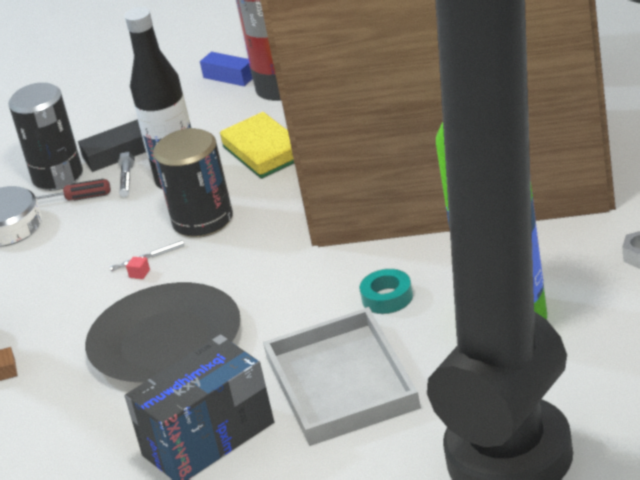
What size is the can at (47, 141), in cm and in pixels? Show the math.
Physical span ≈ 13.4 cm
Endpoints: (30, 84), (62, 188)
Span in pixels = √((62 − 30)² + (188 − 84)²) = 109 px
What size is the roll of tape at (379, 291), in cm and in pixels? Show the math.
Physical span ≈ 5.6 cm
Endpoints: (360, 295), (411, 287)
Span in pixels = √((411 − 360)² + (295 − 287)²) = 52 px
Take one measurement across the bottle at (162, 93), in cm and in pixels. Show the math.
Physical span ≈ 5.8 cm
Endpoints: (134, 101), (181, 89)
Span in pixels = √((181 − 134)² + (101 − 89)²) = 49 px
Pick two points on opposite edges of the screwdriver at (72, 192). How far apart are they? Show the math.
Physical span ≈ 9.4 cm
Endpoints: (36, 198), (110, 186)
Span in pixels = √((110 − 36)² + (198 − 186)²) = 75 px
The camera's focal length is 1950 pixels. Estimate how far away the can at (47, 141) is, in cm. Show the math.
Distance = focal length × physical span ÷ span in pixels = 1950 × 13.4 ÷ 109 = 239.7 cm
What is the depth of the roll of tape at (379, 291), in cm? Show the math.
Distance = focal length × physical span ÷ span in pixels = 1950 × 5.6 ÷ 52 = 210.0 cm
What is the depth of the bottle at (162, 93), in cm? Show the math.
Distance = focal length × physical span ÷ span in pixels = 1950 × 5.8 ÷ 49 = 230.8 cm
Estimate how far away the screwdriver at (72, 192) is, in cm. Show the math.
Distance = focal length × physical span ÷ span in pixels = 1950 × 9.4 ÷ 75 = 244.4 cm
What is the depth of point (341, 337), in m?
2.07
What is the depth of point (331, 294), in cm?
214.2
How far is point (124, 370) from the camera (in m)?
2.08
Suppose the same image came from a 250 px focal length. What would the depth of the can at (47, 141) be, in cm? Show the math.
Distance = focal length × physical span ÷ span in pixels = 250 × 13.4 ÷ 109 = 30.7 cm
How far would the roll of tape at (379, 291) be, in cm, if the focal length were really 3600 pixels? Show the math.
Distance = focal length × physical span ÷ span in pixels = 3600 × 5.6 ÷ 52 = 387.7 cm
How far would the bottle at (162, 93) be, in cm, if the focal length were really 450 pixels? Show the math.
Distance = focal length × physical span ÷ span in pixels = 450 × 5.8 ÷ 49 = 53.3 cm
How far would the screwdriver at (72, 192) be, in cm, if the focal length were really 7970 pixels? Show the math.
Distance = focal length × physical span ÷ span in pixels = 7970 × 9.4 ÷ 75 = 998.9 cm
